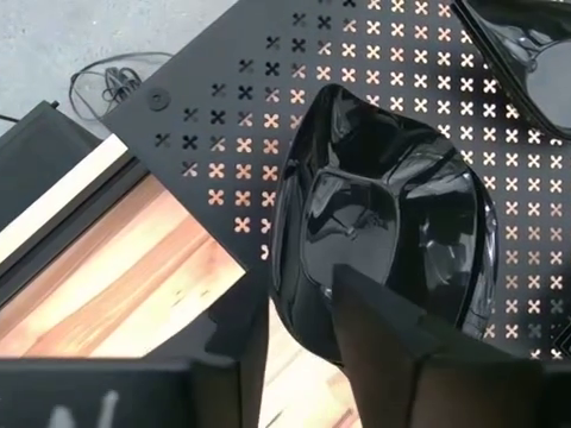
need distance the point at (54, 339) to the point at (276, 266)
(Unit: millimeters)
229
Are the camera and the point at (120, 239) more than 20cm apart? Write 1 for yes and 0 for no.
1
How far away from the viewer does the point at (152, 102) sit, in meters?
0.158
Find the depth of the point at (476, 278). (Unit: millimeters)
148
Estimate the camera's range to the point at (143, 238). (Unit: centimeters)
28.5
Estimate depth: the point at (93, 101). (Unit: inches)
42.6
